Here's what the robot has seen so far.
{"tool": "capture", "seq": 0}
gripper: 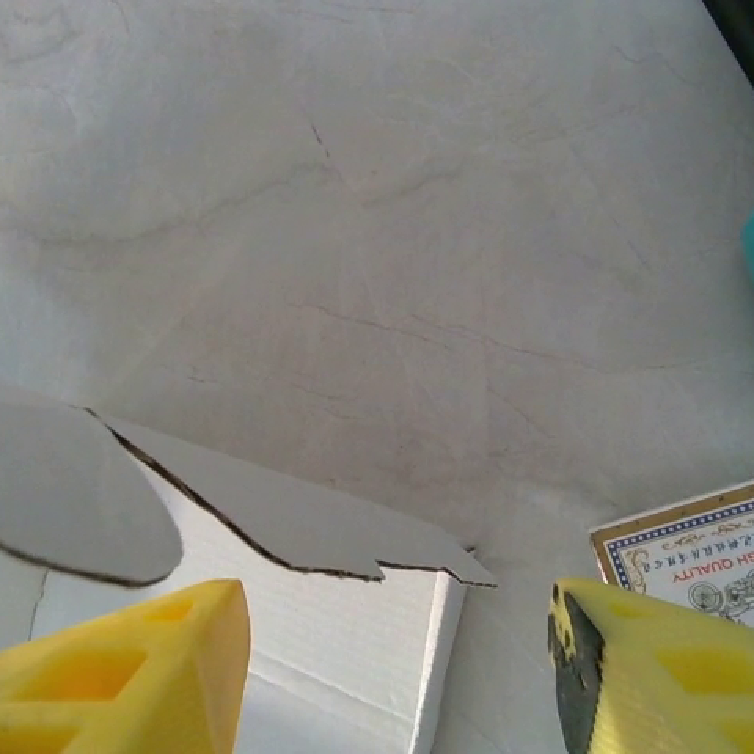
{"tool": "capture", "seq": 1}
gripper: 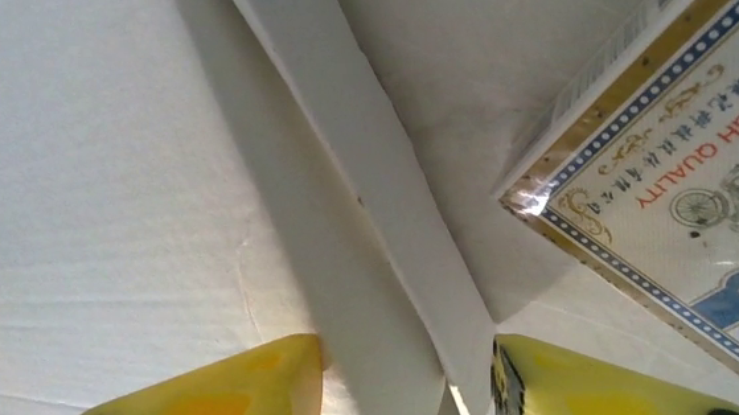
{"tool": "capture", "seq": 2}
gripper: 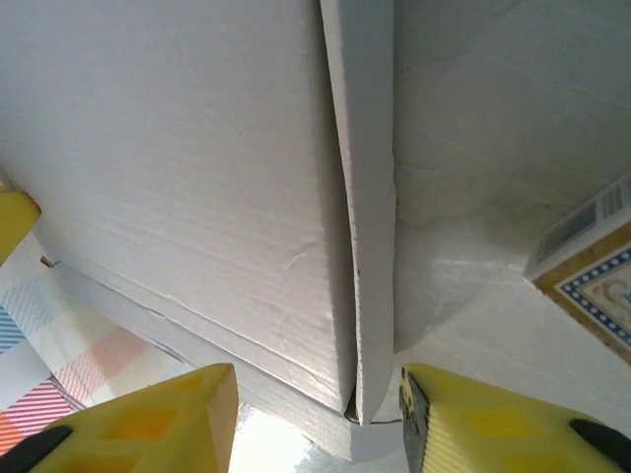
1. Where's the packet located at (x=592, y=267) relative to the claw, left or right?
Relative to the gripper, the packet located at (x=592, y=267) is on the right.
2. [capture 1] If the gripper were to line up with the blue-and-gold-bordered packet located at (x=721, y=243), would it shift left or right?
Horizontally, the blue-and-gold-bordered packet located at (x=721, y=243) is offset from the gripper to the right.
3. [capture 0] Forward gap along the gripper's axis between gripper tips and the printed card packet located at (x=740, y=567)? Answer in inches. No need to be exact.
Counting only the direction the gripper points, the printed card packet located at (x=740, y=567) is ahead of the jaw tips by 2 in.
